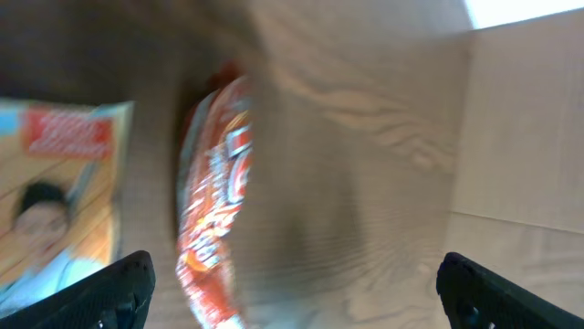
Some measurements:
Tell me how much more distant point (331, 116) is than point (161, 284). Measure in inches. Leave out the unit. 4.1
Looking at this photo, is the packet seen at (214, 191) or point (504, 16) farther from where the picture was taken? point (504, 16)
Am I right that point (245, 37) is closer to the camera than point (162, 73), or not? no
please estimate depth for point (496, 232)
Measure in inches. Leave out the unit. 22.8
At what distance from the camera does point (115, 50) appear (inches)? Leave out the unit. 5.3
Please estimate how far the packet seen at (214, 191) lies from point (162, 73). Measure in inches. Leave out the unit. 2.6
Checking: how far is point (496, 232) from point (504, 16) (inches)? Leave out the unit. 17.1
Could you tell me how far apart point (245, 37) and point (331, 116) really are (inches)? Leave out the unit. 4.3
